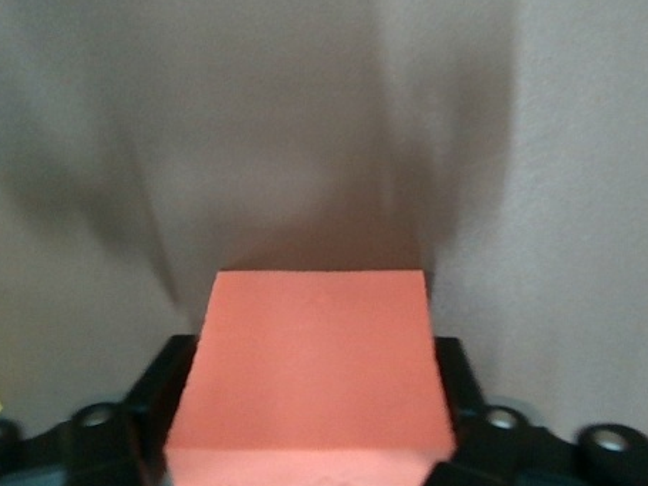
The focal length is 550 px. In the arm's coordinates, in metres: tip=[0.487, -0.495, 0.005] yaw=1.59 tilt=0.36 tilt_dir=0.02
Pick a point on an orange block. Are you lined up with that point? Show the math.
Orange block: pixel (311, 379)
Spot straight below the gripper: (316, 343)
Gap right in the picture ≈ 0.002 m
Gap up in the picture ≈ 0.027 m (as if seen from straight overhead; perspective puts the point's pixel below the landing spot)
Picture right, in the arm's axes = (cos(yaw), sin(yaw)) = (cos(1.59), sin(1.59)) = (-0.019, 1.000)
Picture up, in the arm's axes = (-sin(yaw), cos(yaw)) = (-1.000, -0.019)
Move = gap right × picture right + gap up × picture up = 0.002 × (-0.019, 1.000) + 0.027 × (-1.000, -0.019) = (-0.027, 0.001) m
Goal = tip + move = (0.487, -0.495) + (-0.027, 0.001) = (0.460, -0.494) m
Distance to move = √((-0.027)² + 0.001²) = 0.027 m
Lined up (within 0.02 m)? 0.027 ≥ 0.02, so no
